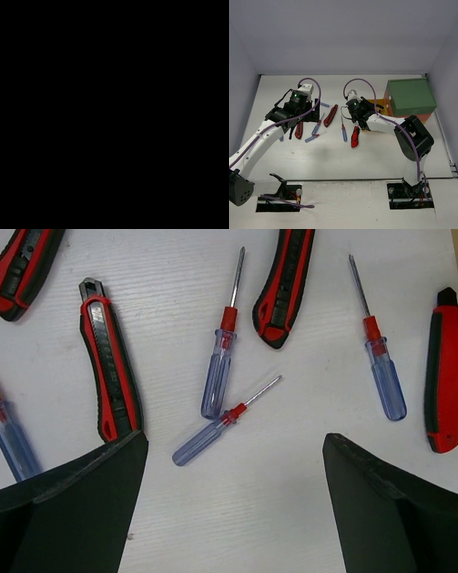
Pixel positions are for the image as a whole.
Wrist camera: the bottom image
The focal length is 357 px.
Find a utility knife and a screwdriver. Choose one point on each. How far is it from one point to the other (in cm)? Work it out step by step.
Utility knife: at (445, 379), depth ≈ 33.7 cm
Screwdriver: at (379, 352), depth ≈ 33.4 cm
Difference in the image plane ≈ 6.9 cm
Depth difference = 33.7 - 33.4 = 0.3 cm
Straight-line distance = sqrt(difference in the image plane^2 + depth difference^2) = sqrt(6.9^2 + 0.3^2) = 6.9 cm
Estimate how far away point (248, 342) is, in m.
0.34
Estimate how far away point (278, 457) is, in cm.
34.5
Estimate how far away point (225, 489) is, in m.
0.34
